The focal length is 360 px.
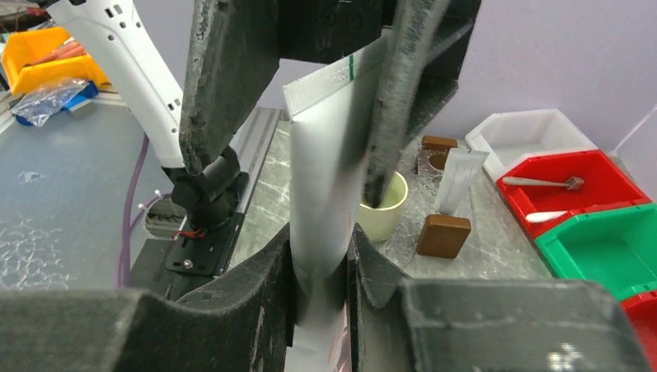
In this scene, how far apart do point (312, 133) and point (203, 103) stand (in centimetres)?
2.9

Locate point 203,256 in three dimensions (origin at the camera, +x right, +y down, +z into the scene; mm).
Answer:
(-176, 100, 509)

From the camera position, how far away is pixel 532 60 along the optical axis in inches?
24.05

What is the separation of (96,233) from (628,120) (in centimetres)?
97.0

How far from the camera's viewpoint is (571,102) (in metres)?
0.663

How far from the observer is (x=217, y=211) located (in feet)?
1.702

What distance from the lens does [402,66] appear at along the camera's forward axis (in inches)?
3.18

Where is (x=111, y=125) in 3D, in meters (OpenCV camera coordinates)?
(-0.428, -0.119, 0.713)

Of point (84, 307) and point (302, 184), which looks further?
point (302, 184)

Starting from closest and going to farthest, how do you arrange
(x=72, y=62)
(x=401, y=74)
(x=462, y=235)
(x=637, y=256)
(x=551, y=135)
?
(x=401, y=74)
(x=462, y=235)
(x=637, y=256)
(x=551, y=135)
(x=72, y=62)

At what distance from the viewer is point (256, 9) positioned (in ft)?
0.358

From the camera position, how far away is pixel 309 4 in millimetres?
133

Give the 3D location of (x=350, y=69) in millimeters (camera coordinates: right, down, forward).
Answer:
(6, -29, 88)

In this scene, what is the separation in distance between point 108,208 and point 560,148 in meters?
0.805

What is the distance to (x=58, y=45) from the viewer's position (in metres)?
0.809

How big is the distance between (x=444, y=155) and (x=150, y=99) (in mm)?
443

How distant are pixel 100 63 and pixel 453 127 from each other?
611mm

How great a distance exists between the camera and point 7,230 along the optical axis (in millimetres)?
542

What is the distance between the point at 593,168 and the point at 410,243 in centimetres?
35.1

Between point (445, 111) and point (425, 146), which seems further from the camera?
point (445, 111)

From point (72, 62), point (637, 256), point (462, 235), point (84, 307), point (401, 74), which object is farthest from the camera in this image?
point (72, 62)

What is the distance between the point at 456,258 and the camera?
534 mm

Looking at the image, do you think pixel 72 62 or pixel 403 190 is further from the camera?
pixel 72 62
